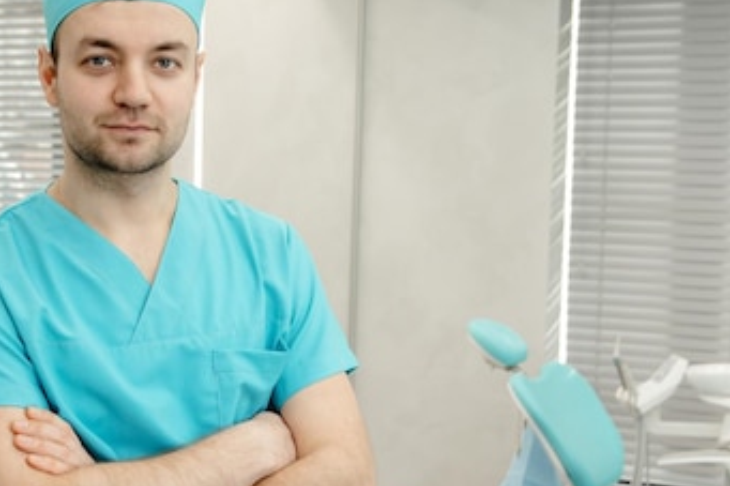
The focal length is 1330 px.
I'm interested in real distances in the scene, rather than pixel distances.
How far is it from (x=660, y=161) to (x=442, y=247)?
885mm

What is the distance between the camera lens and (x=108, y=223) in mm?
1534

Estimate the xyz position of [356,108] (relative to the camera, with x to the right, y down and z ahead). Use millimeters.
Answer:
(-35, -534, 5293)

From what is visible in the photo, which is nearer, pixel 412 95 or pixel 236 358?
pixel 236 358

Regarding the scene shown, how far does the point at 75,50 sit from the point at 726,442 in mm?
2705

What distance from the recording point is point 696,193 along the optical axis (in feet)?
16.6

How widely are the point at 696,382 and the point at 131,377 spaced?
2.93 meters

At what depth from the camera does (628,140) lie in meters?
5.16

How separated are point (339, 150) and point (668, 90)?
4.17 ft

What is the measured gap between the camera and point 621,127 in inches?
204

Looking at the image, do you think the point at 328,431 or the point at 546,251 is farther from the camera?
the point at 546,251

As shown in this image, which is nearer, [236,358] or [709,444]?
[236,358]

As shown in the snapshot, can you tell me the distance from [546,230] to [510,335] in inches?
46.2

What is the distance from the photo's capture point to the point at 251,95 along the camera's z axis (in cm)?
527

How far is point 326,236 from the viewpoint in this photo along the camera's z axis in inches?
209

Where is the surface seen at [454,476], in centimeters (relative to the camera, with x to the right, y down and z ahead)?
(35, 92, 527)

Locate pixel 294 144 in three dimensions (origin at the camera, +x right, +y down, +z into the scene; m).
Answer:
(-0.28, -0.39, 5.26)

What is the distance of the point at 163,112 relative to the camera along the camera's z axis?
4.81ft

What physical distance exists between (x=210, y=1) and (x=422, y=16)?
848mm

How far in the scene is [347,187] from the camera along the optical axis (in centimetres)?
529

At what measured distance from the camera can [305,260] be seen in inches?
65.2
